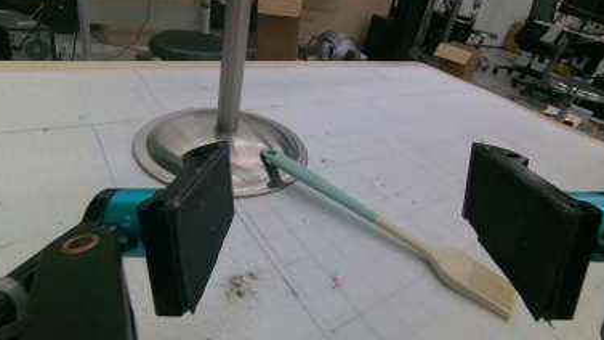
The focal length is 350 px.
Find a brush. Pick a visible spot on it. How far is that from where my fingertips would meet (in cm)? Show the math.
Where the fingertips would meet: at (345, 170), depth ≈ 11.4 cm
Brush: at (393, 233), depth ≈ 25.2 cm
Forward = object depth − fingertip depth = 25.2 − 11.4 = 13.8 cm
Right of the fingertips ≈ 4.7 cm
Down from the fingertips ≈ 5.5 cm
Total distance = √(forward² + right² + down²) = √(13.8² + 4.7² + 5.5²) = 15.6 cm
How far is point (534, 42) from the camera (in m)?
4.12
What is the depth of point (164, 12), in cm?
182.4
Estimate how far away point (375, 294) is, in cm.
20.7
